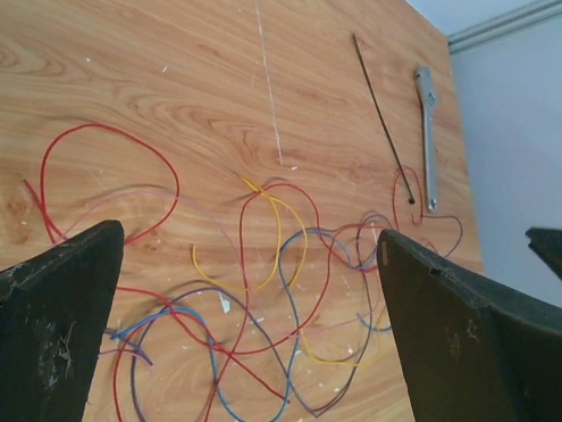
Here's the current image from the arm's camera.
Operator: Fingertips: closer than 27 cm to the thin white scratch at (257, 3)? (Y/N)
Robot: N
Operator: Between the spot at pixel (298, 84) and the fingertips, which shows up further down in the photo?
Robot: the fingertips
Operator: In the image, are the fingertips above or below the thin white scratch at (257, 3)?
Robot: below
